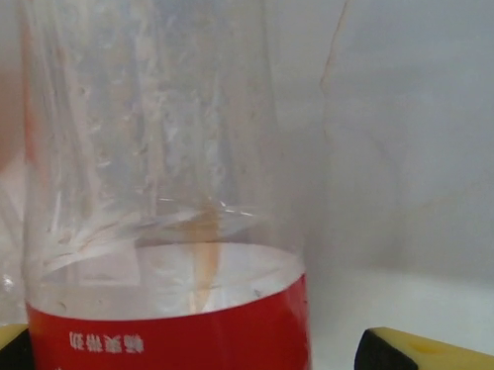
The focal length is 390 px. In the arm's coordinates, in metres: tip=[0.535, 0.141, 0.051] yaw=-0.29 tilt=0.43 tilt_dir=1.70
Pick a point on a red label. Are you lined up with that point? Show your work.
Red label: at (176, 363)
Going straight down, the gripper lands at: (199, 343)
Offset right in the picture ≈ 0.002 m
Offset up in the picture ≈ 0.011 m (as if seen from straight overhead; perspective puts the point's pixel below the landing spot)
Picture right, in the arm's axes = (cos(yaw), sin(yaw)) = (cos(-0.29), sin(-0.29)) = (0.958, -0.286)
Picture up, in the arm's axes = (-sin(yaw), cos(yaw)) = (0.286, 0.958)
Move = offset right × picture right + offset up × picture up = 0.002 × (0.958, -0.286) + 0.011 × (0.286, 0.958) = (0.005, 0.010) m
Goal = tip + move = (0.535, 0.141) + (0.005, 0.010) = (0.540, 0.151) m
Distance to move = √(0.005² + 0.010²) = 0.011 m
Lined up (within 0.02 m)? 0.011 < 0.02, so yes
